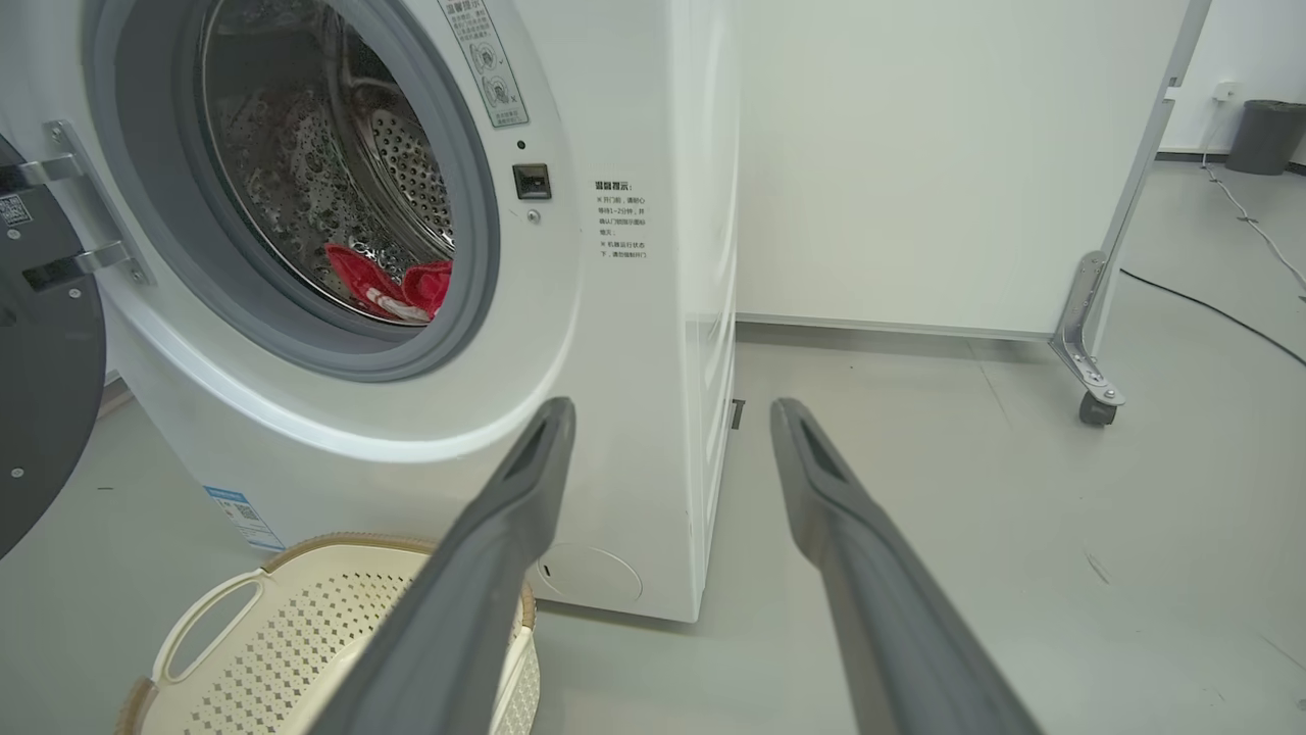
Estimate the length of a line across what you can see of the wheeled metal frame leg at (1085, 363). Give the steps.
Physical size ≈ 22.5 cm
Opposite edges: (1074, 275), (1093, 423)
Size in pixels = sqrt((1093 - 1074)^2 + (423 - 275)^2) = 149 px
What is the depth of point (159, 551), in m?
0.623
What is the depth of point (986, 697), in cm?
5.3
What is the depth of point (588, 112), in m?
0.243
